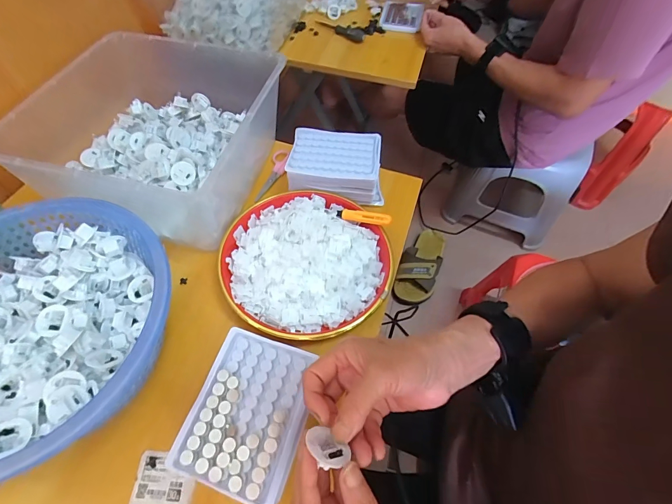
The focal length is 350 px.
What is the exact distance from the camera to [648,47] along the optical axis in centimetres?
58.7

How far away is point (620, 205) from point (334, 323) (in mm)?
1403

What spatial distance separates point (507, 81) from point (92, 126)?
78.0 cm

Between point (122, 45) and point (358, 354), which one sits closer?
point (358, 354)

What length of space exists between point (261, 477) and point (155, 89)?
58.7cm

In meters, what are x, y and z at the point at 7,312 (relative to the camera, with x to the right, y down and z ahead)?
(-0.356, 0.065, 0.356)

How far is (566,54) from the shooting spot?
65.7cm

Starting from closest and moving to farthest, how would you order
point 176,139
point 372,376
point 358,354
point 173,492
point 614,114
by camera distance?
point 372,376 → point 358,354 → point 173,492 → point 176,139 → point 614,114

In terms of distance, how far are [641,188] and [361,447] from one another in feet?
4.97

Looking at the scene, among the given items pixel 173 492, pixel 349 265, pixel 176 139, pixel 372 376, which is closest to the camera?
pixel 372 376

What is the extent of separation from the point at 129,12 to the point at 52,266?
0.57 meters

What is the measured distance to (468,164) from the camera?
3.196ft

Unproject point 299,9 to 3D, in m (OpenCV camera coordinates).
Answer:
(-0.089, -0.572, 0.807)

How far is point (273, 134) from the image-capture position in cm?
58.6

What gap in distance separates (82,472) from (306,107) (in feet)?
3.23

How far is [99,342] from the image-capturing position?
0.35 m

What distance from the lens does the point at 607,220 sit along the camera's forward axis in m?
1.37

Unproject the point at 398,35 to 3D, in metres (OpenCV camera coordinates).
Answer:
(0.141, -0.505, 0.816)

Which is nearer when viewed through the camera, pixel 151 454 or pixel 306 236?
pixel 151 454

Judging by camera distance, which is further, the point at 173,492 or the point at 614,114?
the point at 614,114

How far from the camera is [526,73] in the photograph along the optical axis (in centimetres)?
69.4

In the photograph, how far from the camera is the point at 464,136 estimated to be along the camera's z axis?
90.4cm

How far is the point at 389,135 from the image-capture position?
4.222 feet
